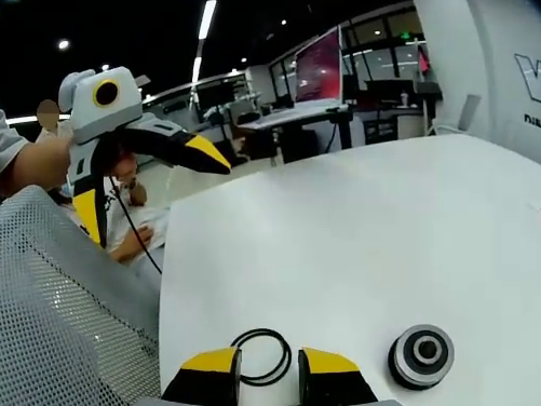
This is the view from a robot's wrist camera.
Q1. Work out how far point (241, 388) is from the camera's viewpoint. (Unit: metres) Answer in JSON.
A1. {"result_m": 0.111}

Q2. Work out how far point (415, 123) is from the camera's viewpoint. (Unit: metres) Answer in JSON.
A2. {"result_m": 1.945}

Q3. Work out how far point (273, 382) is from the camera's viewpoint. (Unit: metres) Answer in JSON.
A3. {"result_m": 0.112}

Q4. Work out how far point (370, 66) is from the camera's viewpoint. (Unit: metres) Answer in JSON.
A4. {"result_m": 3.255}

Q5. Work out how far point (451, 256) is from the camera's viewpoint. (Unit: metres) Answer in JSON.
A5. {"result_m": 0.173}

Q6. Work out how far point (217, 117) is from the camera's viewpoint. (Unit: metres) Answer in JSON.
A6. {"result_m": 3.541}

